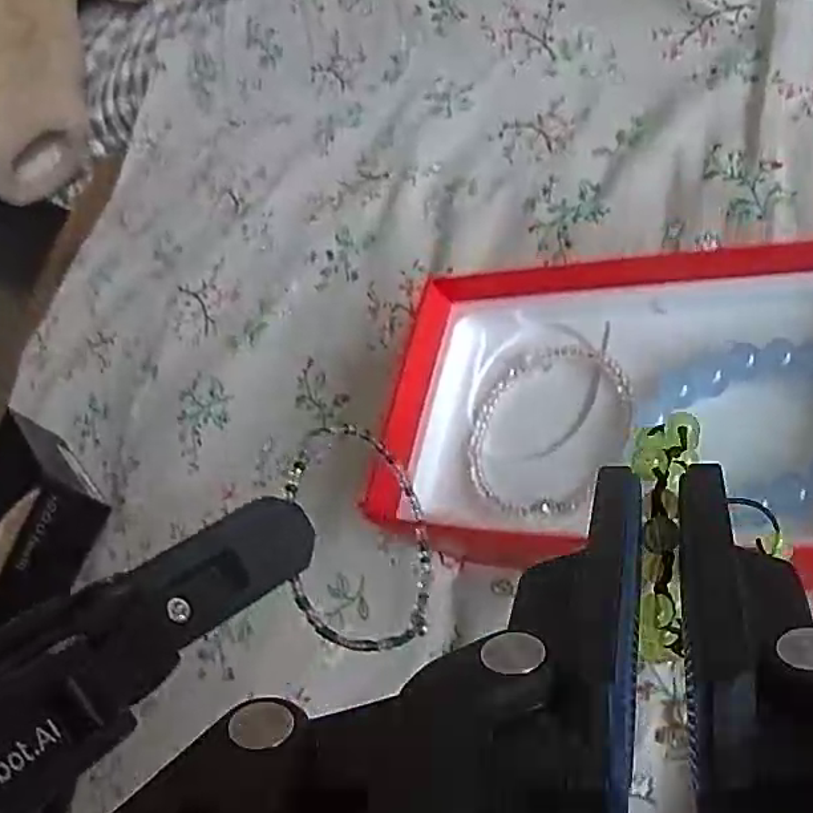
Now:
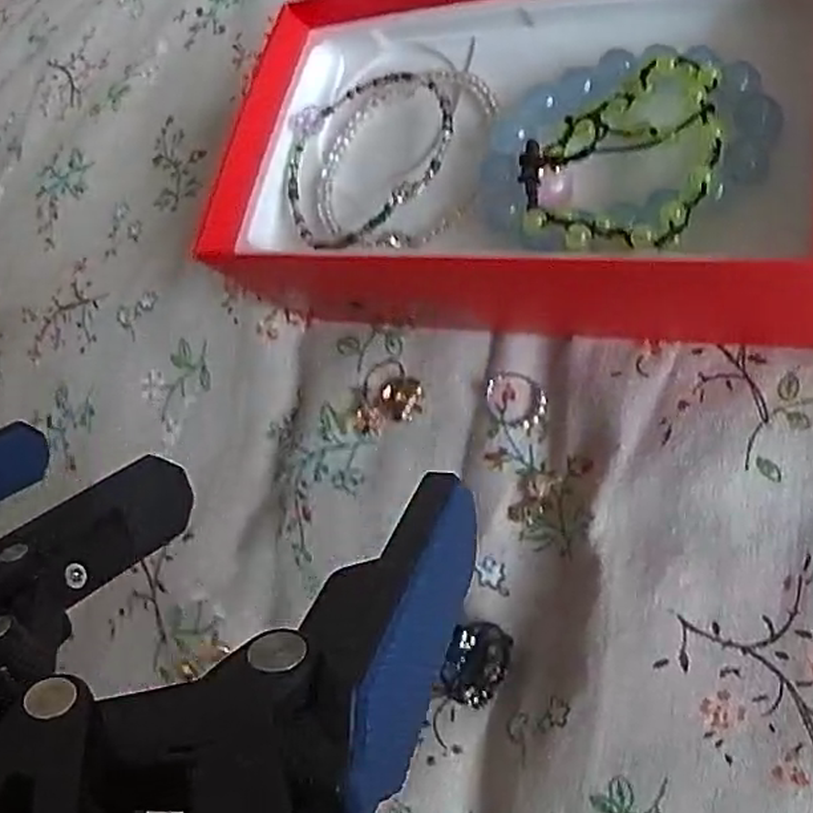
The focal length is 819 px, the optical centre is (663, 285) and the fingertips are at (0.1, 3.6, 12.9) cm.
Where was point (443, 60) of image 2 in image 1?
[580, 340]
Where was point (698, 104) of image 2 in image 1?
out of view
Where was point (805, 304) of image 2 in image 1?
out of view
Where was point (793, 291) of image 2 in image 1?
out of view
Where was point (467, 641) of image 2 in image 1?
out of view
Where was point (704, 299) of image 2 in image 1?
out of view
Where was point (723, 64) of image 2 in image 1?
out of view
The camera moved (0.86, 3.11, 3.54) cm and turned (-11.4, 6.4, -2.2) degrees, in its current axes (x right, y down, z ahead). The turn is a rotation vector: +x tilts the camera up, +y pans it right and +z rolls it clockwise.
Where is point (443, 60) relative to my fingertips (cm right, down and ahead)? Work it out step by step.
In image 1: (580, 340)
Lens distortion: too large to triangulate
Estimated depth ≈ 23.6 cm
Right of the camera ≈ -6.7 cm
Down from the camera ≈ -6.8 cm
From the fingertips = (right, down, depth) - fingertips = (-6.7, -6.8, 23.6) - (0.1, 3.6, 12.9) = (-6.8, -10.4, 10.7) cm
If I closed now, would that point be between the fingertips? no
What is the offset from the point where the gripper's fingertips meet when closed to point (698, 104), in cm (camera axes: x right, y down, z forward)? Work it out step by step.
In image 1: out of view, so can't triangulate
Estimated depth ≈ 19.8 cm
Right of the camera = (x - centre x) · depth / focal length = (698 - 663) · 19.8 / 819 = 0.8 cm
Down from the camera = (y - centre y) · depth / focal length = (104 - 285) · 19.8 / 819 = -4.4 cm
From the fingertips = (right, down, depth) - fingertips = (0.8, -4.4, 19.8) - (0.1, 3.6, 12.9) = (0.7, -8.0, 6.9) cm
If I closed now, would that point be between the fingertips? no
